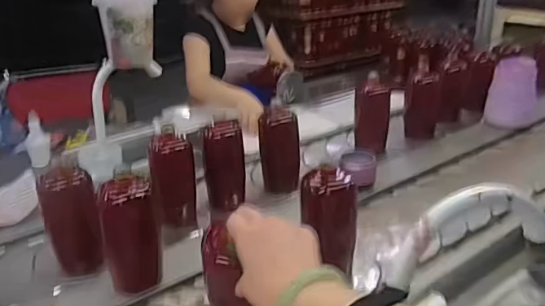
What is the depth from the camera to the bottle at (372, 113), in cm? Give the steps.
Edge pixels: (375, 70), (373, 153)
Physical size across the view ≈ 20.1 cm
Apparent size = sqrt((375 - 373)^2 + (153 - 70)^2) = 83 px
Focal length ≈ 470 px
Depth = focal length * physical size / apparent size = 470 * 20.1 / 83 = 113.8 cm
